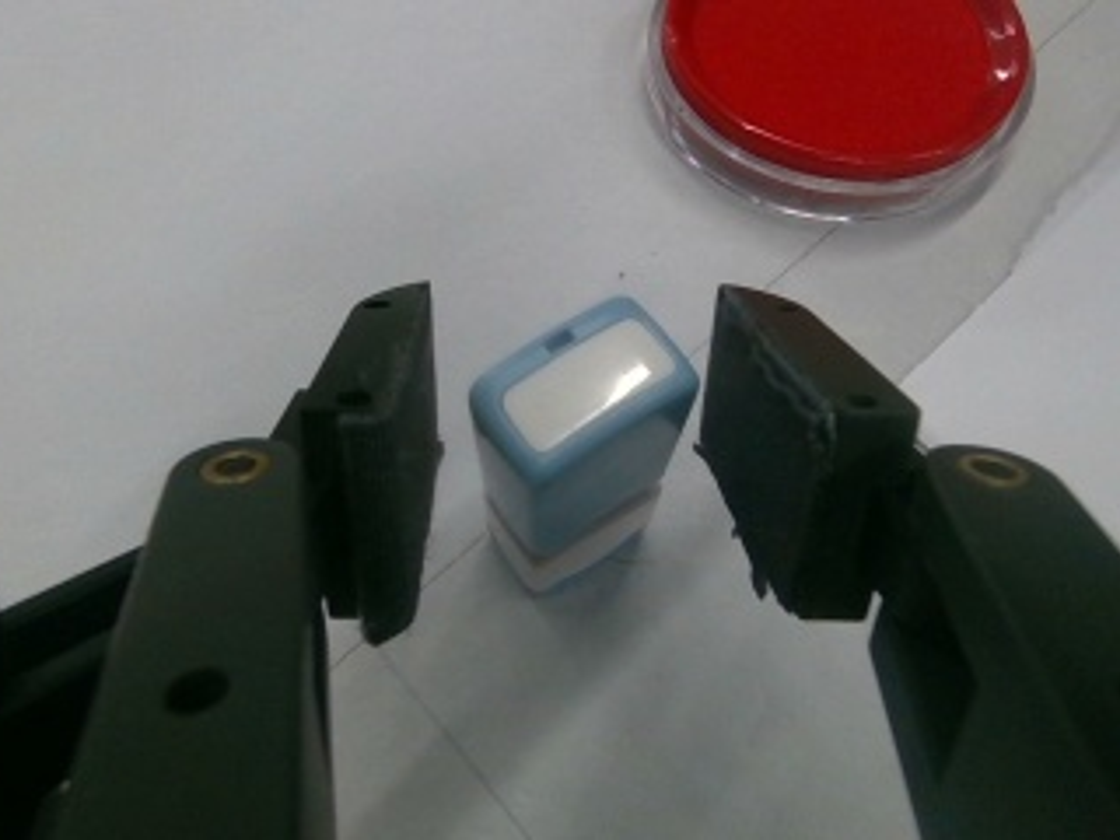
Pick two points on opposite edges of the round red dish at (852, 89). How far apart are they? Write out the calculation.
Real span ≈ 6.9 cm
Edge pixels: (680, 91), (1023, 91)
Span in the image = 1023 - 680 = 343 px
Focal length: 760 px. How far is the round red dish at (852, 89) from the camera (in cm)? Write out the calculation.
Distance from the camera = focal length · real span / span in the image = 760 · 6.9 / 343 = 15.3 cm
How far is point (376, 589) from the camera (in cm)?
7.9
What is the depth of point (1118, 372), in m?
0.14
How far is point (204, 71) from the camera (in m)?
0.17
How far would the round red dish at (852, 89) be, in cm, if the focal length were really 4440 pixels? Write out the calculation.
Distance from the camera = focal length · real span / span in the image = 4440 · 6.9 / 343 = 89.3 cm
